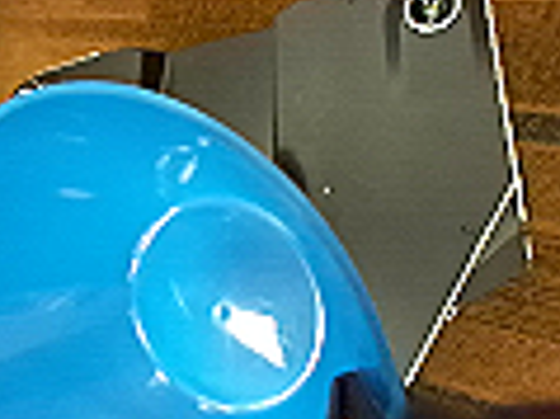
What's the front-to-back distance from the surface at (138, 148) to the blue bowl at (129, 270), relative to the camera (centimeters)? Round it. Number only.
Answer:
4
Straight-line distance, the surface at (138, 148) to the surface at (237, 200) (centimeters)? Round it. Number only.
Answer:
4
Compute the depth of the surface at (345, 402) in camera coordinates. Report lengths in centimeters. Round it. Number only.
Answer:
11
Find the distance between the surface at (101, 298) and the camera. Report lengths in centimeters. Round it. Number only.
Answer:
19
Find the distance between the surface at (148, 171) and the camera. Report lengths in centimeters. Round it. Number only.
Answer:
17
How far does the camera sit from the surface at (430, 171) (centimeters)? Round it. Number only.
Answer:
40
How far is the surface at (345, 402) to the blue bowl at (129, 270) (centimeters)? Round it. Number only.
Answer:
13
